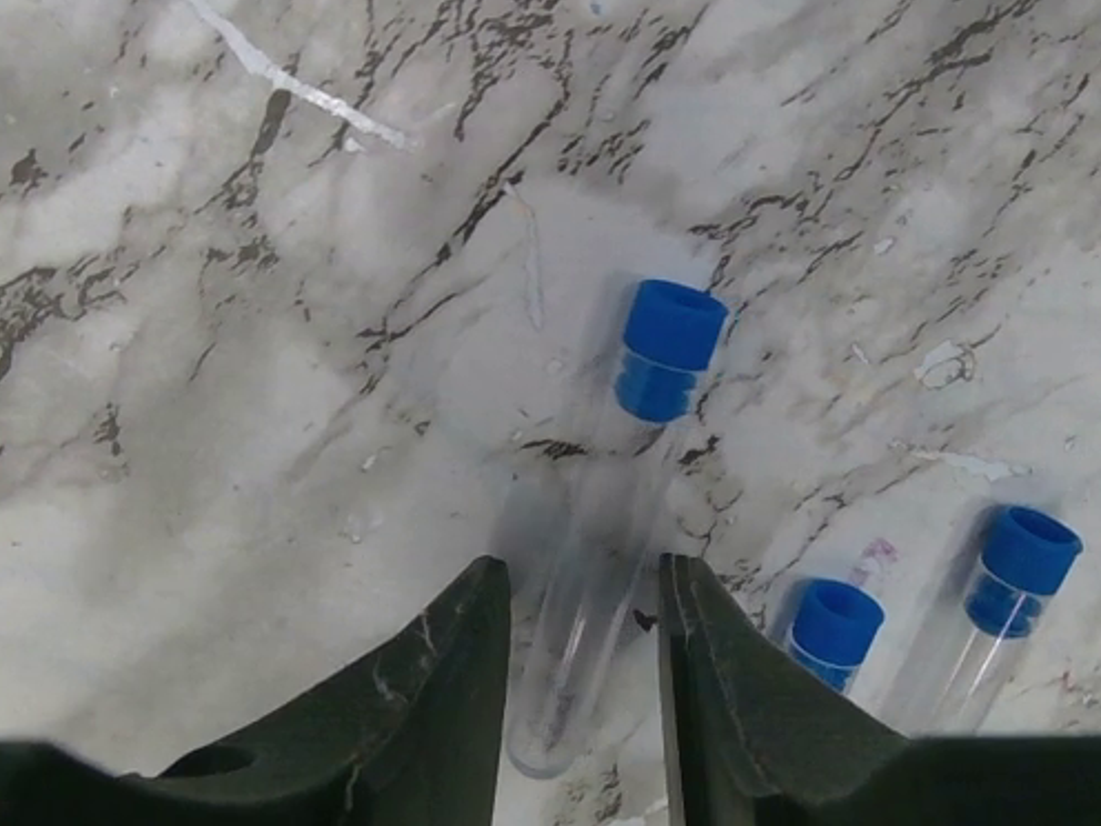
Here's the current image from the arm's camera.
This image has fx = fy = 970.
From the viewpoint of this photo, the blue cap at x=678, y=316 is 13 cm away.
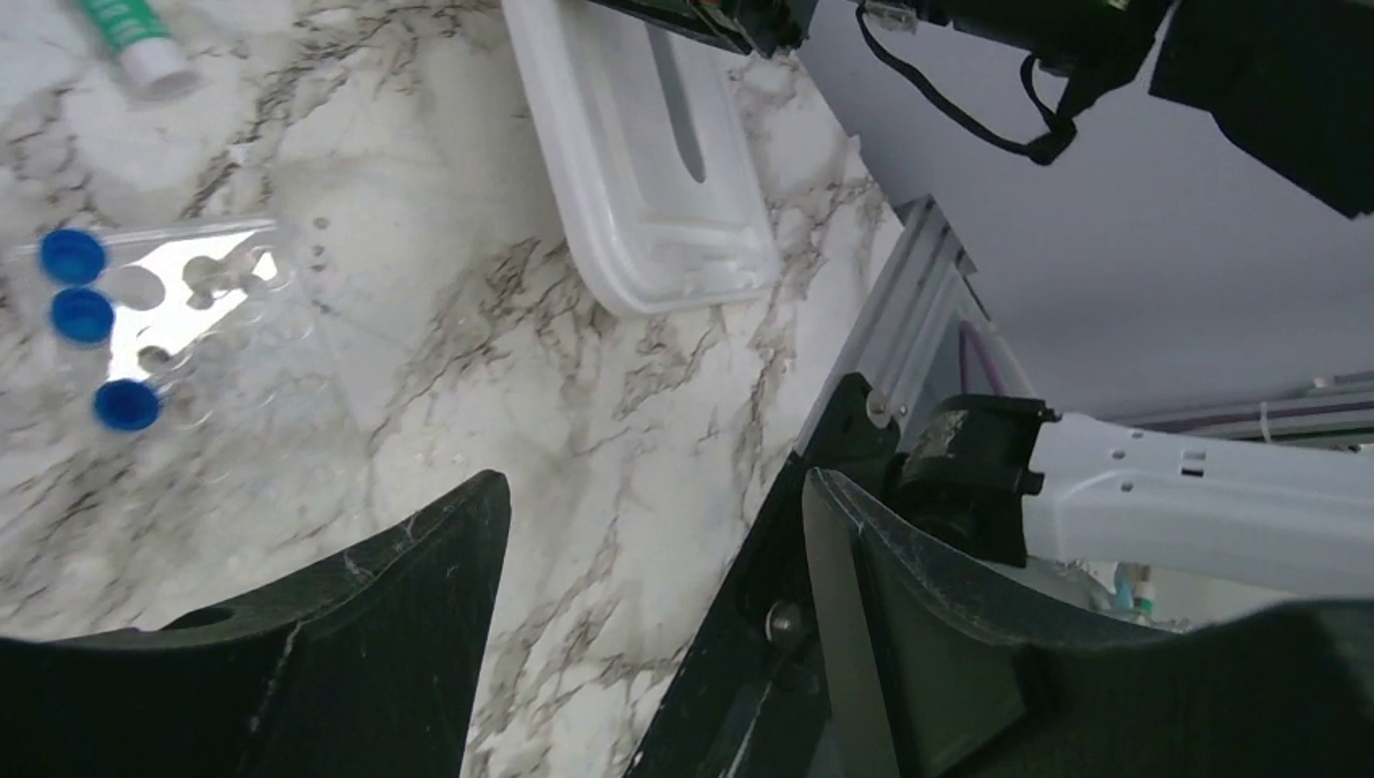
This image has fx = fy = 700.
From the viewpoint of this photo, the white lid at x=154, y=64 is 24 cm away.
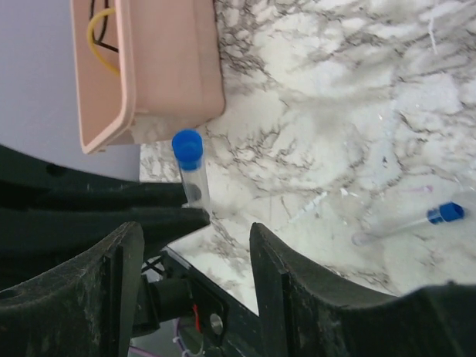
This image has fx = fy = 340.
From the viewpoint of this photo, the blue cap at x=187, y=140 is 14 cm away.
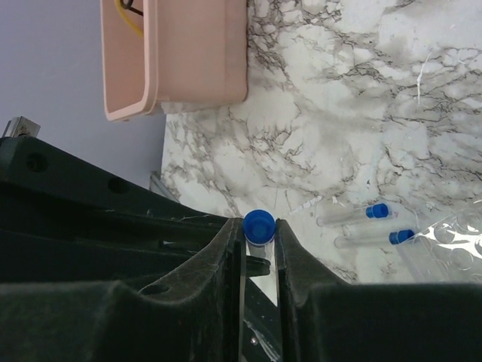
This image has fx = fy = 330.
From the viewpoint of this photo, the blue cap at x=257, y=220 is 13 cm away.
